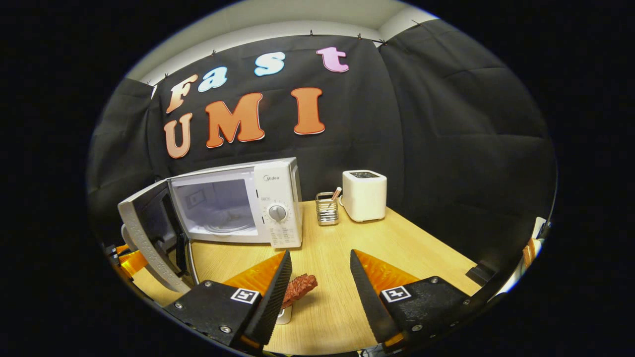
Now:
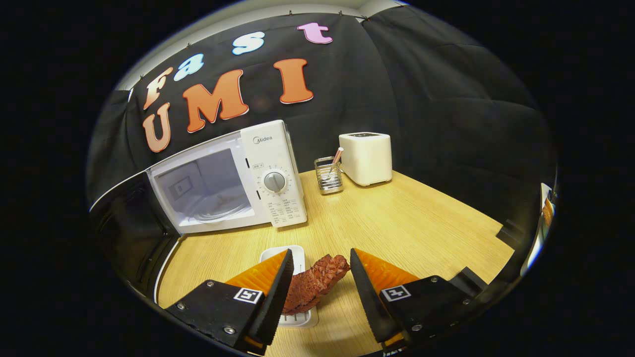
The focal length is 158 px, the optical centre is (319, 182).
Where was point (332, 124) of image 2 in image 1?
[339, 157]
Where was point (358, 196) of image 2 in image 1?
[350, 230]
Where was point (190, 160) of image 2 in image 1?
[208, 181]
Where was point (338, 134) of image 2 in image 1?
[342, 170]
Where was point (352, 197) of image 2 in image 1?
[345, 230]
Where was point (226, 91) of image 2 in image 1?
[246, 114]
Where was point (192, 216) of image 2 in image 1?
[202, 225]
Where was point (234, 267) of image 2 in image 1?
[233, 274]
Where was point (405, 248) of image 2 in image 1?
hidden
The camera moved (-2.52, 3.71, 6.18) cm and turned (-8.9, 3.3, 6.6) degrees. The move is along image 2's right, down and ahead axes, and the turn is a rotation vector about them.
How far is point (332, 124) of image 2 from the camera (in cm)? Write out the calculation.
In image 1: (339, 157)
Lens distortion: too large to triangulate
Estimated depth: about 68.5 cm
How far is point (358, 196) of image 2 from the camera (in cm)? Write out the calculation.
In image 1: (350, 230)
Lens distortion: too large to triangulate
Estimated depth: about 42.7 cm
